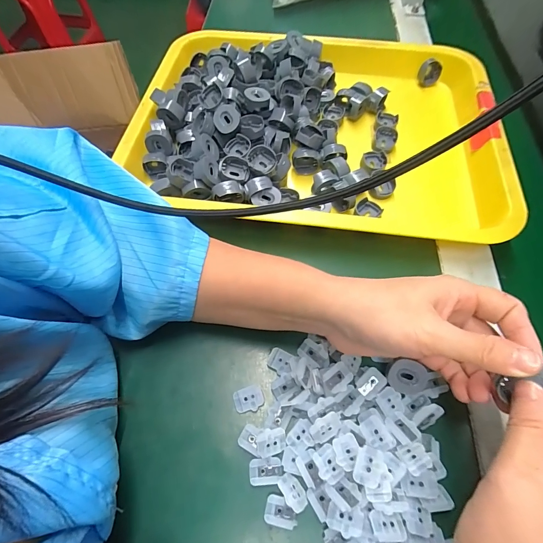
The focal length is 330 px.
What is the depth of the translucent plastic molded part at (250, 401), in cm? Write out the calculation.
Edge pixels: (234, 404), (263, 395)
True size ≈ 2.3 cm
Size in pixels = √((263 - 234)² + (404 - 395)²) = 30 px
Depth = focal length · true size / size in pixels = 330 · 2.3 / 30 = 25.3 cm
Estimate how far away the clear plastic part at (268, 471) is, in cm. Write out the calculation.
Edge pixels: (249, 471), (284, 471)
True size ≈ 2.3 cm
Size in pixels = 284 - 249 = 35 px
Depth = focal length · true size / size in pixels = 330 · 2.3 / 35 = 21.7 cm
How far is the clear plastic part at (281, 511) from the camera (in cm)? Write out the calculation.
Edge pixels: (280, 496), (280, 528)
True size ≈ 2.1 cm
Size in pixels = 528 - 496 = 32 px
Depth = focal length · true size / size in pixels = 330 · 2.1 / 32 = 21.7 cm
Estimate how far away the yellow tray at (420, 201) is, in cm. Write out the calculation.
Edge pixels: (115, 149), (523, 191)
True size ≈ 45.0 cm
Size in pixels = √((523 - 115)² + (191 - 149)²) = 410 px
Depth = focal length · true size / size in pixels = 330 · 45.0 / 410 = 36.2 cm
